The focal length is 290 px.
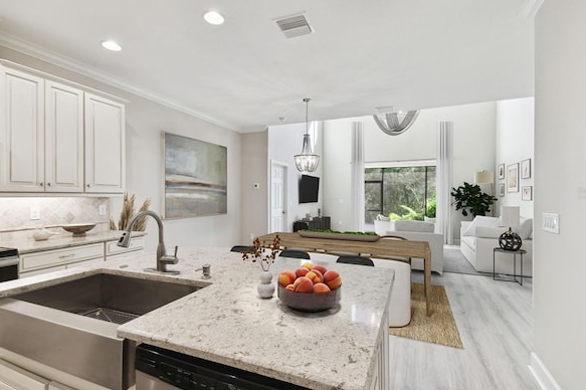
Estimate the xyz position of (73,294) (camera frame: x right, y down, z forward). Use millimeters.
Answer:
(-1159, 524, 1539)

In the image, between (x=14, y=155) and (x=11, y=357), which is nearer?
(x=11, y=357)

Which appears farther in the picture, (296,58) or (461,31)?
(296,58)

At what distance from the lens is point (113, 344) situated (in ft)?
2.95

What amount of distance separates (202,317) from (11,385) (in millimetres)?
864

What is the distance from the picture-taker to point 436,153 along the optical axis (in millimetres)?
8446

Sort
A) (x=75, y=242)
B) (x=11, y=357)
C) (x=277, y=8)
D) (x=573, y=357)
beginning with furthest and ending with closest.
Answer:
(x=75, y=242) > (x=277, y=8) > (x=573, y=357) > (x=11, y=357)

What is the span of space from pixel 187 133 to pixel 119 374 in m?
4.22

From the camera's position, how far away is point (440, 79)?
11.2 ft

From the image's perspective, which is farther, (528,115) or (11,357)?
(528,115)

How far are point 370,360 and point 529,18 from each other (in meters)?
2.82

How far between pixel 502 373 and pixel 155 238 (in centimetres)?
405

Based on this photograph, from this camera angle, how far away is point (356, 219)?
29.9ft

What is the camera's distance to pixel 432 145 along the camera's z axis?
28.1ft

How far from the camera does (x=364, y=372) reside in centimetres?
70

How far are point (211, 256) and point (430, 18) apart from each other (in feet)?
7.93

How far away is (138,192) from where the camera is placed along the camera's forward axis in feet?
12.4

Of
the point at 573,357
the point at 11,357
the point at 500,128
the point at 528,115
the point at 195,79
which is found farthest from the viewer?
the point at 500,128

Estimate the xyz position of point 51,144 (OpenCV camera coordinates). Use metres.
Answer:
(-2.16, -0.45, 2.59)

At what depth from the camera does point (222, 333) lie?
0.89 meters

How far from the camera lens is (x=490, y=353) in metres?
2.43

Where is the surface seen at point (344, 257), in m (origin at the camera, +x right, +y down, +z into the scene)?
(0.44, 0.54, 2.52)

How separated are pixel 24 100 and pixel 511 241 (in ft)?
19.7
